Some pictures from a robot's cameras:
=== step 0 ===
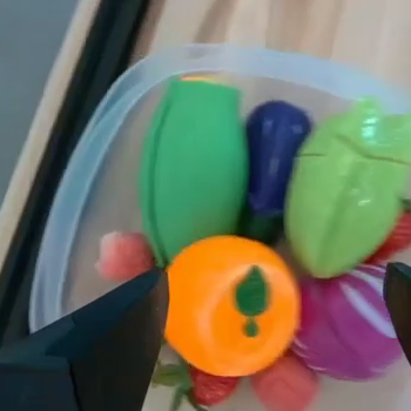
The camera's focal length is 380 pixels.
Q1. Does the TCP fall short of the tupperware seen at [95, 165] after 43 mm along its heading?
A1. yes

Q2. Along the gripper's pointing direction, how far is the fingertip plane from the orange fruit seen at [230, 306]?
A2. 11 mm

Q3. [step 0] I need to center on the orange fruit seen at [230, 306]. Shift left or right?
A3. left

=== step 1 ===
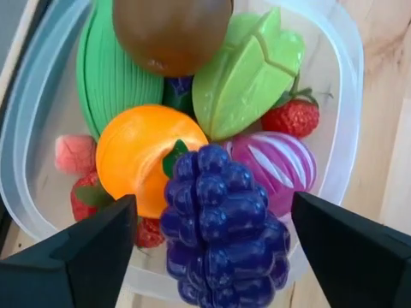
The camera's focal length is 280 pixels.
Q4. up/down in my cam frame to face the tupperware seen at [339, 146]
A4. up

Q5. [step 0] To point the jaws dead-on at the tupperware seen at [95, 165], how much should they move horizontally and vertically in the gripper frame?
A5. 82 mm left / 15 mm up

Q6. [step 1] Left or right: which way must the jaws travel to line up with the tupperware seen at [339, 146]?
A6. right

